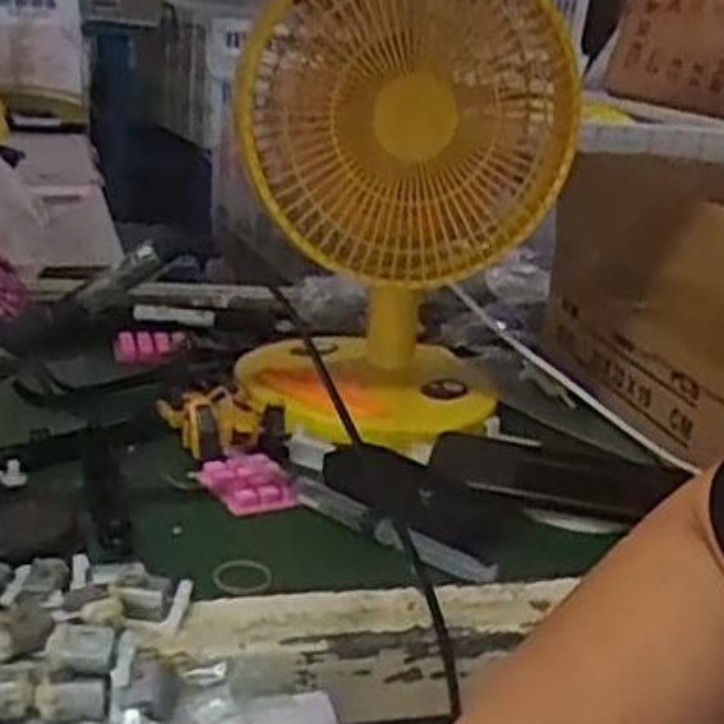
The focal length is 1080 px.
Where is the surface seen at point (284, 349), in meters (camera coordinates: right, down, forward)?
(-0.061, -0.010, 0.853)

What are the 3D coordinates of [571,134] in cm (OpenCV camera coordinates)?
(13.7, -14.9, 70.3)

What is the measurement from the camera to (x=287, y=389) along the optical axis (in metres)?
0.749

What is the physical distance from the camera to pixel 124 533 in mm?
588

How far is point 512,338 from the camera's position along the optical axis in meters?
0.920

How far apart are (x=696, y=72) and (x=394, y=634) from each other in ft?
4.793

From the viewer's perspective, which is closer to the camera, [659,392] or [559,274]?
[659,392]

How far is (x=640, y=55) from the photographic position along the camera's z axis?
1.755 metres

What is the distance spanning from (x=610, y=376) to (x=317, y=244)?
10.26 inches

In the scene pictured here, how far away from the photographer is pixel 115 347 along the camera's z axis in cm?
88.2

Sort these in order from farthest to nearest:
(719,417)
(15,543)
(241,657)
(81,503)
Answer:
(719,417), (81,503), (15,543), (241,657)

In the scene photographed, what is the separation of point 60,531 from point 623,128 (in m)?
1.102

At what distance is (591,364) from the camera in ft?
2.748

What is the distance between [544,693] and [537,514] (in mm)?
336

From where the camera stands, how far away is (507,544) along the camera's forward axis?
0.637 metres

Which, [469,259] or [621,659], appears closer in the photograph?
[621,659]

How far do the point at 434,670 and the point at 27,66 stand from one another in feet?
5.057

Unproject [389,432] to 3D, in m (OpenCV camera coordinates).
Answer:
(0.018, 0.046, 0.712)

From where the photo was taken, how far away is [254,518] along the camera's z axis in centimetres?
62.8

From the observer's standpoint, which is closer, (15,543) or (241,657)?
(241,657)

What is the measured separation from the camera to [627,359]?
0.785 m

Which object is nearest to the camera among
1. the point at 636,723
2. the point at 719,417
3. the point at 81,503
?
the point at 636,723

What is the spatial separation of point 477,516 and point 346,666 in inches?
6.91
